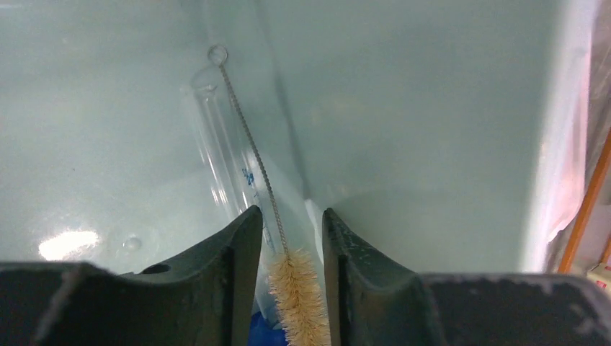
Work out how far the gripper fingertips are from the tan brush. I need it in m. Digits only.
0.042

